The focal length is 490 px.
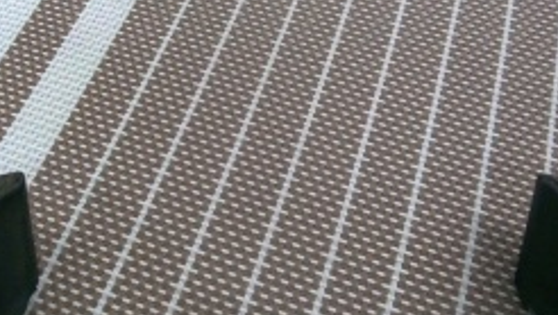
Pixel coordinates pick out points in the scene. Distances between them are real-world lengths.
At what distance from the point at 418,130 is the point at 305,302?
4.5 centimetres

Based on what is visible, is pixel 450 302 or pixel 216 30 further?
pixel 216 30

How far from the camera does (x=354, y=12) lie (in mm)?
124

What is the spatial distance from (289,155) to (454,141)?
3.6 centimetres

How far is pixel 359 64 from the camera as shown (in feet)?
0.385

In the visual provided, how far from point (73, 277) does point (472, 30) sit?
10.7cm

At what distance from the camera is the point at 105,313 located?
89 mm

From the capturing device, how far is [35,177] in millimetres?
98

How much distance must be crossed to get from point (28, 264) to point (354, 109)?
0.073 m

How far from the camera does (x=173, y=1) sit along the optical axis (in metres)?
0.121

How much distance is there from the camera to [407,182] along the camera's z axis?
106mm

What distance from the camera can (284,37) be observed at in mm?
119

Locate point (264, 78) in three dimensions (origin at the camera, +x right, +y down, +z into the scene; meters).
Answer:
(-0.004, -0.018, 0.114)

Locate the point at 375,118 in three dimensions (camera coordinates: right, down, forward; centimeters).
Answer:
(2.1, -0.8, 11.1)

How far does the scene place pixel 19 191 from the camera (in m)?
0.073

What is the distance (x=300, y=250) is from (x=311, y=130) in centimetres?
2.7

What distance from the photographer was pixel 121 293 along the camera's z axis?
9.0cm

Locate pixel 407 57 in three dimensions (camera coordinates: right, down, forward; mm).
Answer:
(30, -23, 119)

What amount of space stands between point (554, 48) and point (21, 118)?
0.125 m
